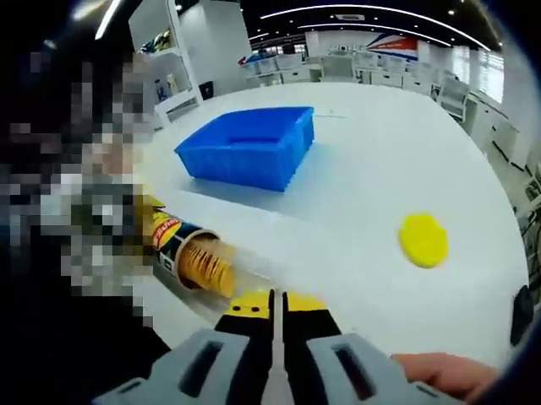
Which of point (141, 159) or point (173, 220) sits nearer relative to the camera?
point (173, 220)

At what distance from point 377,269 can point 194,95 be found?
1416mm

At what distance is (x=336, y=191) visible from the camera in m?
0.240

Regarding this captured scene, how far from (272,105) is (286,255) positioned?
1.939ft

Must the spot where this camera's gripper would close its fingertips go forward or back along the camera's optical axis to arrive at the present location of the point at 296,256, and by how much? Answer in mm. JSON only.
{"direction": "forward", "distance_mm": 60}

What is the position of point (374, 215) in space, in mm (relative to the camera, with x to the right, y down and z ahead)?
(119, 16, 200)

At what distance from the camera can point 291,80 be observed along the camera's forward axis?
2014 mm

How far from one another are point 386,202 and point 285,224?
0.459 ft

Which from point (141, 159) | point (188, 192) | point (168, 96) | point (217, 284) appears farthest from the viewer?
point (168, 96)

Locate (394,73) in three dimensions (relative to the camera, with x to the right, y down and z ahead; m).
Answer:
(1.362, -1.540, 1.358)

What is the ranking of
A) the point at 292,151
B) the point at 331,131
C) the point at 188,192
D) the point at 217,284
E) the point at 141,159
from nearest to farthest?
the point at 217,284 < the point at 292,151 < the point at 188,192 < the point at 331,131 < the point at 141,159

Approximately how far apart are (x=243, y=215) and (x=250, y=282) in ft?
0.321

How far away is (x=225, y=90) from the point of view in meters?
2.337

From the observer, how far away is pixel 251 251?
0.202m

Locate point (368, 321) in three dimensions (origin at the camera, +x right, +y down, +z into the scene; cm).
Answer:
(8.1, 10.9, 12.2)

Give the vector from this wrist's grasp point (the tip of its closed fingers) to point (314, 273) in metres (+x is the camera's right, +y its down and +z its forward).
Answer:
(0.024, 0.017, 0.041)

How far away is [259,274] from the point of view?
180mm

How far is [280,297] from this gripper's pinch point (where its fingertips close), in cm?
5.0

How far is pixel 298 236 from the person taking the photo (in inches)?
8.02

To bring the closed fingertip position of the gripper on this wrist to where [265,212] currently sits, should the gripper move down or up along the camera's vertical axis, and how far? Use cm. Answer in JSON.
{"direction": "up", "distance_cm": 4.3}

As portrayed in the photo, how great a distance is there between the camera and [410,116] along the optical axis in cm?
39.7

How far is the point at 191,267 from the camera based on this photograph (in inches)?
5.47

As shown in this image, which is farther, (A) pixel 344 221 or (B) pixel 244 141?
(B) pixel 244 141

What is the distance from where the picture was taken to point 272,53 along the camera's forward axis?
6.516ft

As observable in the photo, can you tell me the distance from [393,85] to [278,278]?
2.416 metres

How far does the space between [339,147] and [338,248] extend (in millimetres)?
213

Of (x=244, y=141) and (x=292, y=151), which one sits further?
(x=244, y=141)
